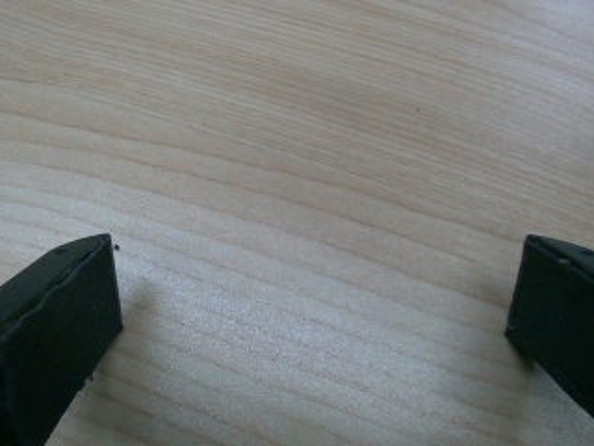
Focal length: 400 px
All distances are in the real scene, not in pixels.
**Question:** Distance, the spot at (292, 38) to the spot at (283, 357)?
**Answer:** Approx. 0.106 m

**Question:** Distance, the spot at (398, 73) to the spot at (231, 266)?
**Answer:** Approx. 0.084 m

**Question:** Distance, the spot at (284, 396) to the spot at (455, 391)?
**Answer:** Approx. 0.037 m

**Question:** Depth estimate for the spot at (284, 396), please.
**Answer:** Approx. 0.087 m

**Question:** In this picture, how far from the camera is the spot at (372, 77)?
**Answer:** Approx. 0.132 m

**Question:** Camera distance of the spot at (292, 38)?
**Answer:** Approx. 0.139 m

